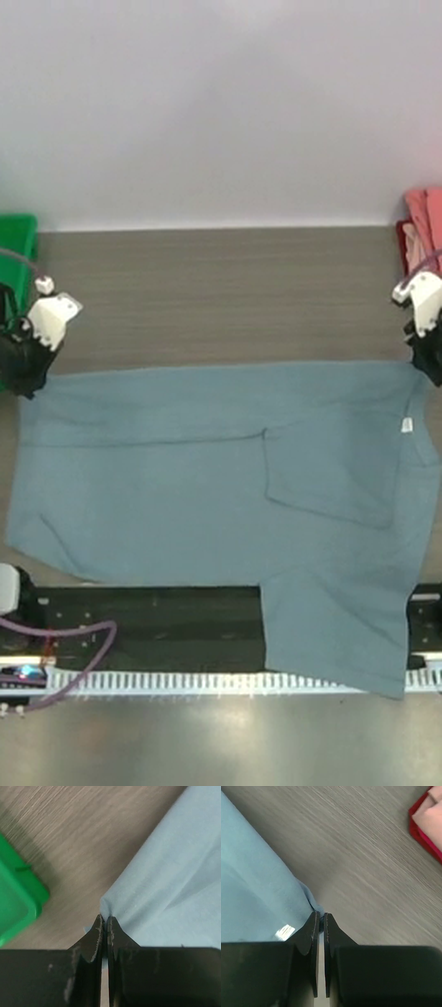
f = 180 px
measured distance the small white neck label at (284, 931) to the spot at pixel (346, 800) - 20.5 centimeters
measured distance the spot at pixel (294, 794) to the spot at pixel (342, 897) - 15.6 centimeters
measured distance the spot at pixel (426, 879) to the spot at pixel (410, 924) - 7.8 centimeters
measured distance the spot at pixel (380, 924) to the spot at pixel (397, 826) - 15.5 centimeters
